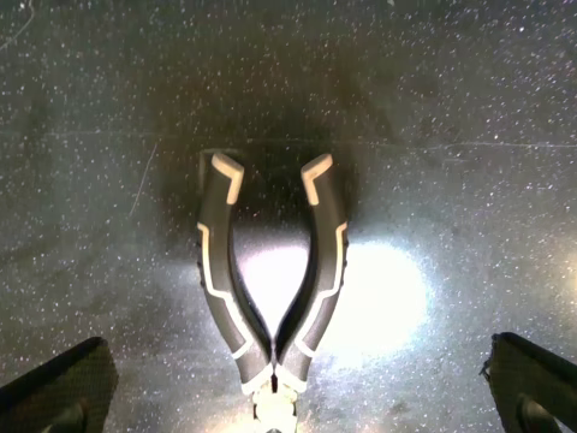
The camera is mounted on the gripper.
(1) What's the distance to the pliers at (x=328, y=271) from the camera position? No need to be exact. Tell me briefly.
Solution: 6 inches from the camera.
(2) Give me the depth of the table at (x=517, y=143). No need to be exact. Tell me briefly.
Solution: Approximately 6 inches.
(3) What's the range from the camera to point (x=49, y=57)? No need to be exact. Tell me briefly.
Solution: That's 6 inches.
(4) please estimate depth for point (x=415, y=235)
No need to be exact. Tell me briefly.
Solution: It's roughly 6 inches from the lens.
